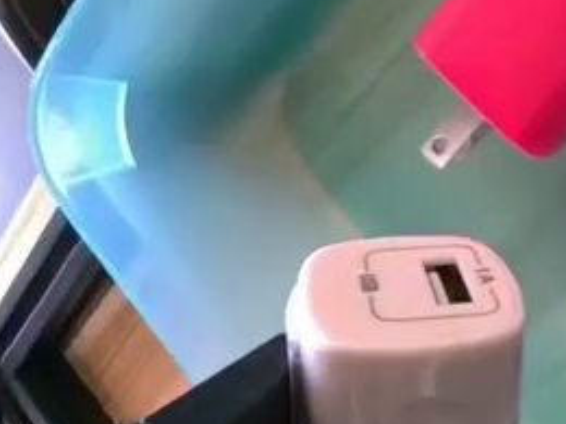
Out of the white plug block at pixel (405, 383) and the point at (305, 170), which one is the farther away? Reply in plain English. Between the white plug block at pixel (405, 383) and the point at (305, 170), the object deeper in the scene is the point at (305, 170).
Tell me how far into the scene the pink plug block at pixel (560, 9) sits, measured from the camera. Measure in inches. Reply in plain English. Along the camera's viewing axis, the pink plug block at pixel (560, 9) is 4.6 inches out.
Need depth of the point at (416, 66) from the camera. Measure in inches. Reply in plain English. Measured from the camera, the point at (416, 66) is 6.7 inches away.
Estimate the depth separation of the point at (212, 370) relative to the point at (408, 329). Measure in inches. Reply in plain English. The point at (212, 370) sits deeper in the scene than the point at (408, 329), by 2.2 inches.
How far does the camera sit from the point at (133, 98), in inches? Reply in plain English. The estimated depth of the point at (133, 98) from the camera is 6.5 inches.
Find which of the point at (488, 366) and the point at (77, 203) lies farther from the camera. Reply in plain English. Of the point at (488, 366) and the point at (77, 203), the one farther from the camera is the point at (77, 203).
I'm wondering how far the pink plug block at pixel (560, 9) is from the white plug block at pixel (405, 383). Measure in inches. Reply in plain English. Going straight from the white plug block at pixel (405, 383) to the pink plug block at pixel (560, 9) covers 2.9 inches.
